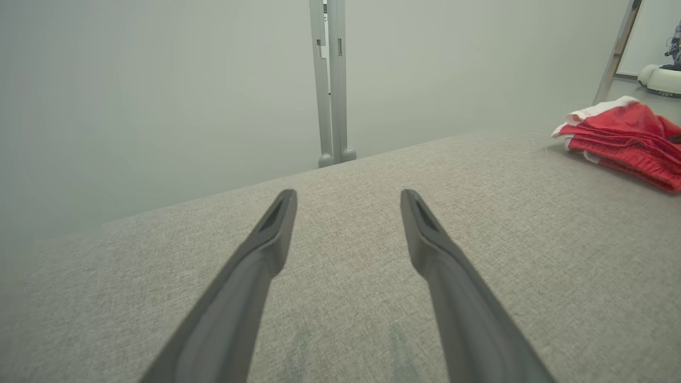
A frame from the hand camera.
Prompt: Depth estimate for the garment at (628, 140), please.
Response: 28.5 cm

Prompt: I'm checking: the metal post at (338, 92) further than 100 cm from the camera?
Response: no

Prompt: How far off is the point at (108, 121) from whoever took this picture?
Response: 44.2 cm

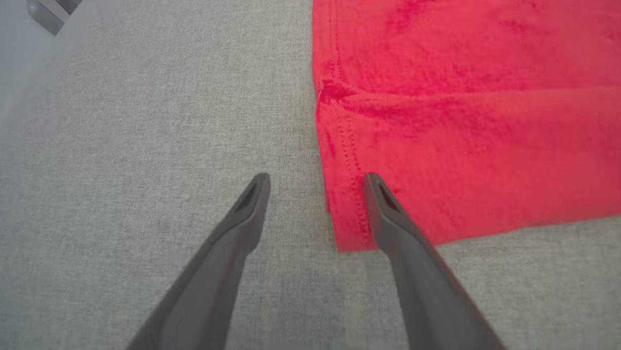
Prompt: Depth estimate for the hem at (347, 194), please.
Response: 11.7 cm

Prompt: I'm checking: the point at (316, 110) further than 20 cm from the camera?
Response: no

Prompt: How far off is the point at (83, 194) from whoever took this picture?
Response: 13.8 cm

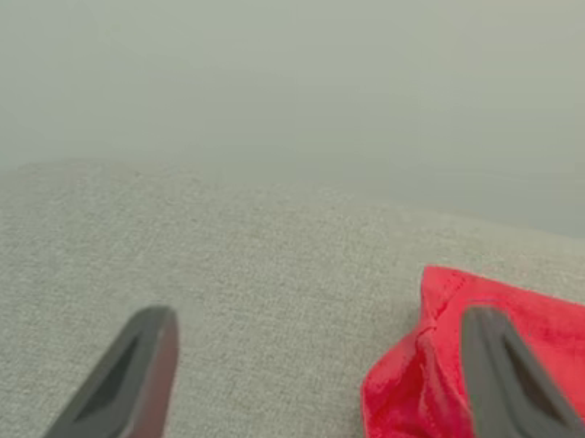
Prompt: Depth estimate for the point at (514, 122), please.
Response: 73.3 cm

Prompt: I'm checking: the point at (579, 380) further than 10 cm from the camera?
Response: yes

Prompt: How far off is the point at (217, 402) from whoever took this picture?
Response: 27.0 cm

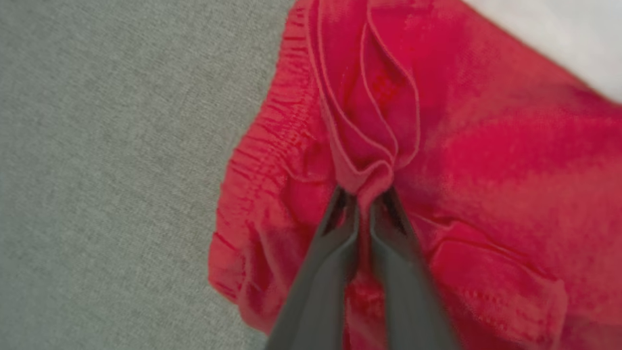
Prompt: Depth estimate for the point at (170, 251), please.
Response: 15.7 cm

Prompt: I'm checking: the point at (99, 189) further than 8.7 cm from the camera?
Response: yes

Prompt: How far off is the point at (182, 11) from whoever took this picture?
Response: 14.8 cm

